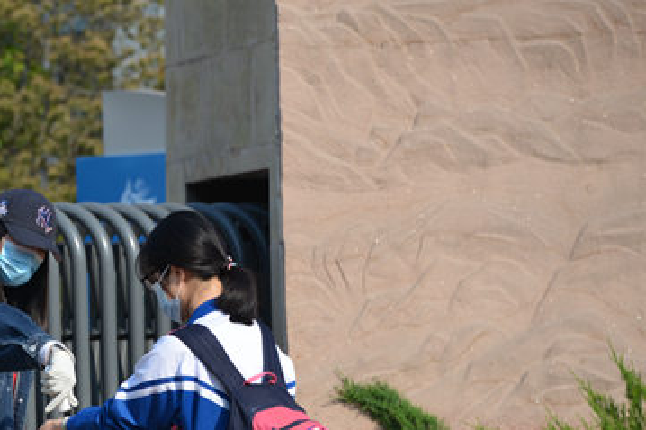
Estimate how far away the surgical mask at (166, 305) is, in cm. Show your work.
Edge pixels: (154, 285), (180, 323)
Physical span ≈ 11.7 cm
Span in pixels = sqrt((180 - 154)^2 + (323 - 285)^2) = 46 px
Focal length ≈ 6790 px
Distance from the camera = focal length * physical span / span in pixels = 6790 * 11.7 / 46 = 1727.0 cm
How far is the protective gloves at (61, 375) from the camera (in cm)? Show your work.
Edge pixels: (55, 341), (61, 417)
Physical span ≈ 19.2 cm
Span in pixels = sqrt((61 - 55)^2 + (417 - 341)^2) = 76 px
Distance from the camera = focal length * physical span / span in pixels = 6790 * 19.2 / 76 = 1715.4 cm
